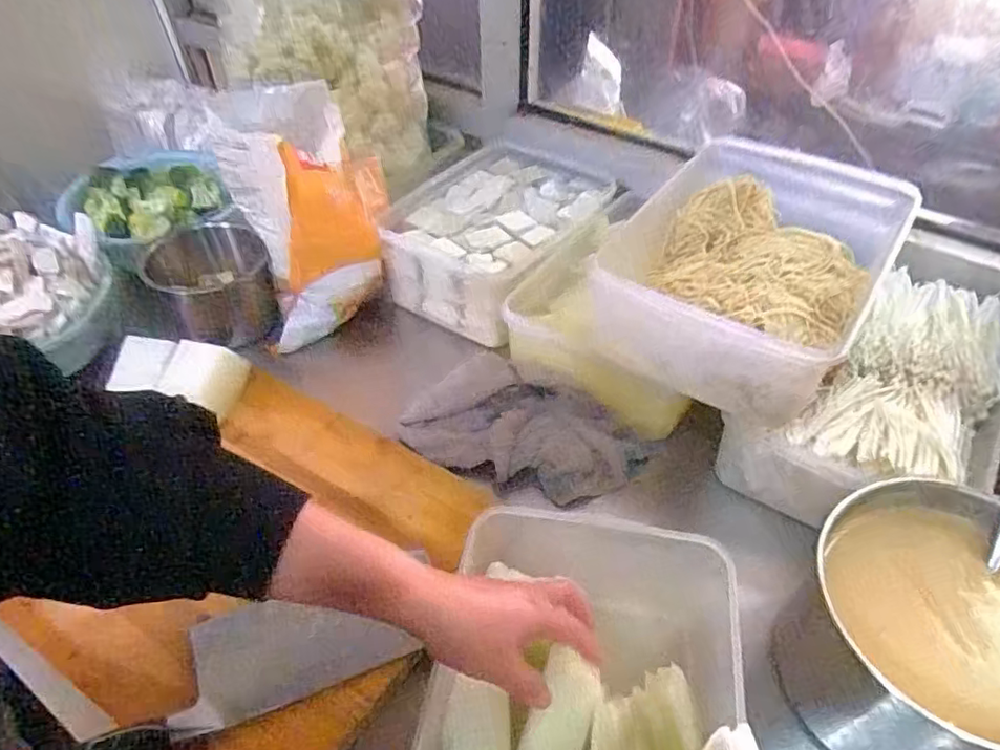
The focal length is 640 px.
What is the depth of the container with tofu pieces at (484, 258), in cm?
78.9
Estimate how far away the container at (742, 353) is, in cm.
62.9
